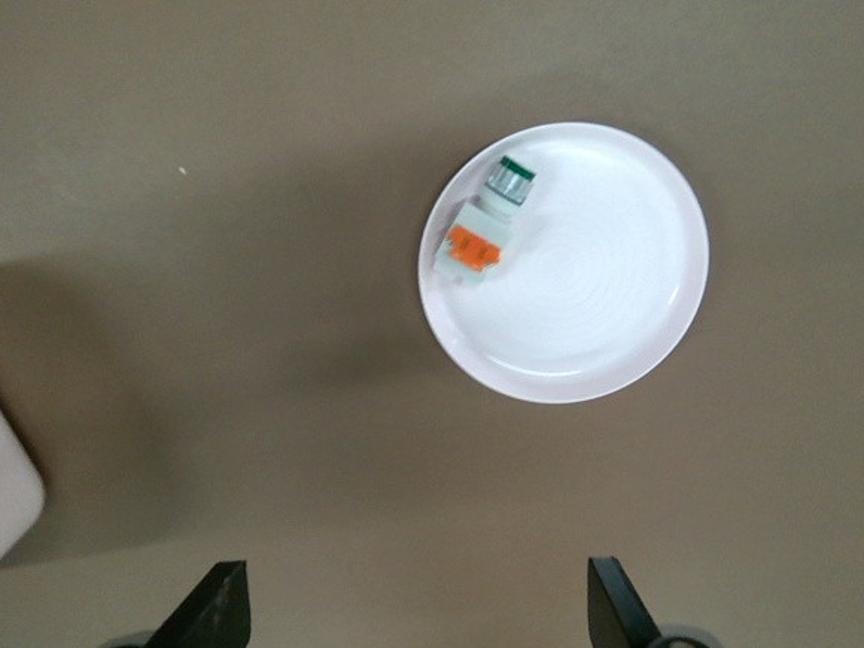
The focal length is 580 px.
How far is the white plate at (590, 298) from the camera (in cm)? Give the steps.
Actual size ≈ 18.5 cm
Edge pixels: (460, 366), (666, 159)
Apparent size = √((666 - 460)² + (366 - 159)²) = 292 px
Distance from the camera = focal length · actual size / apparent size = 580 · 18.5 / 292 = 36.7 cm
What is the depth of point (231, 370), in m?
0.431
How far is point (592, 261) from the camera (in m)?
0.380
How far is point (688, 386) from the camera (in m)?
0.414
